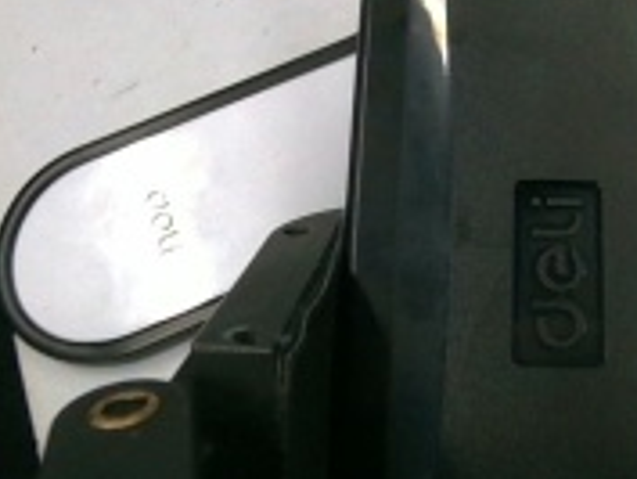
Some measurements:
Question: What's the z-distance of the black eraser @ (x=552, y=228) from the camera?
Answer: 7.4 centimetres

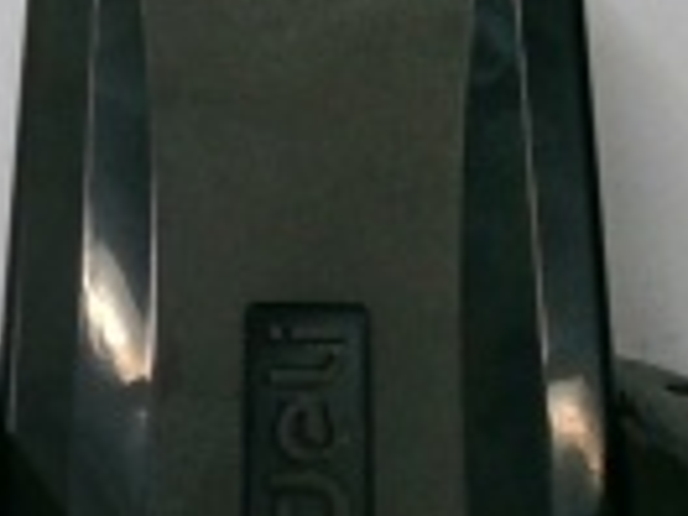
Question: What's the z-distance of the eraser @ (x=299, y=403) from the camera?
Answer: 7.7 centimetres

